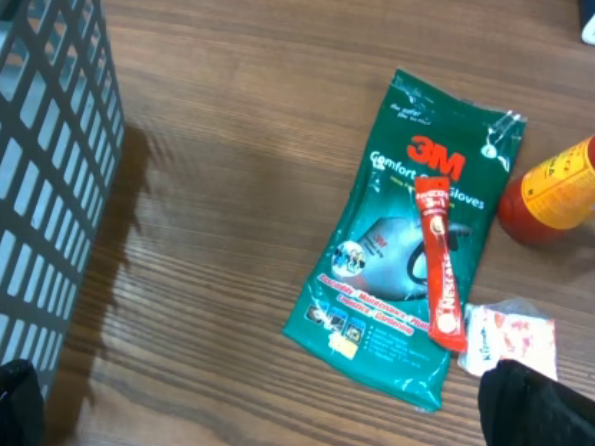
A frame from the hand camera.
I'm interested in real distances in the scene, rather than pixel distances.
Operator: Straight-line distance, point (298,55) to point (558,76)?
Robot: about 28.5cm
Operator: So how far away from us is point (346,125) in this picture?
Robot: about 46.9cm
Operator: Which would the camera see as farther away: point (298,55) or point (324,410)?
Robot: point (298,55)
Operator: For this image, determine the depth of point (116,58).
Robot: about 46.4cm
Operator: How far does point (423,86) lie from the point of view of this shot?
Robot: about 47.8cm
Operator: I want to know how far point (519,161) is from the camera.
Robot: about 47.9cm
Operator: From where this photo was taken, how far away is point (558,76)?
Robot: about 52.2cm
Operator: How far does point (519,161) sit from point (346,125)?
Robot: about 17.8cm
